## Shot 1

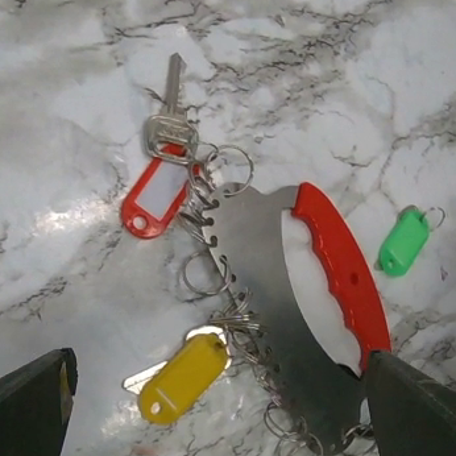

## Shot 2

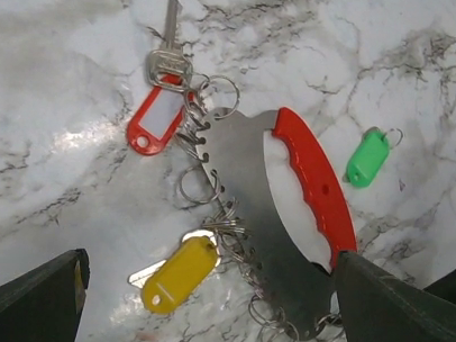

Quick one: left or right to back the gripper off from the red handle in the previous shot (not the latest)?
Left.

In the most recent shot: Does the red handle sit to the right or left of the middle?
Right.

